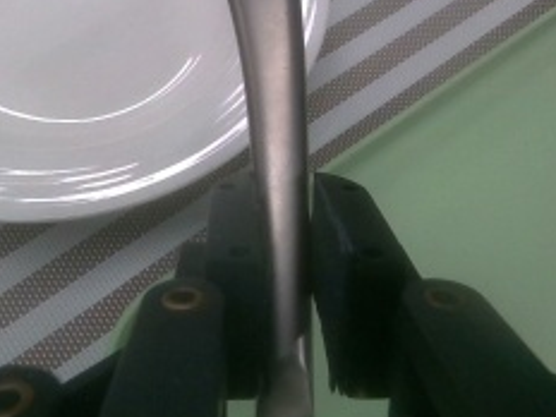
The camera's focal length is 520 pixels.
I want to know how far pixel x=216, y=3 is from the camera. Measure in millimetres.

222 millimetres

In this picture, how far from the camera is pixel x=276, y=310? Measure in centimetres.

9.1 centimetres

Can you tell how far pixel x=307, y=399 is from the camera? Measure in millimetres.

91 millimetres

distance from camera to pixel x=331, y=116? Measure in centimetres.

22.2 centimetres

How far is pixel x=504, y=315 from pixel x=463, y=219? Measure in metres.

0.038 metres

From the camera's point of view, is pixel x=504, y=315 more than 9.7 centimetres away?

Yes

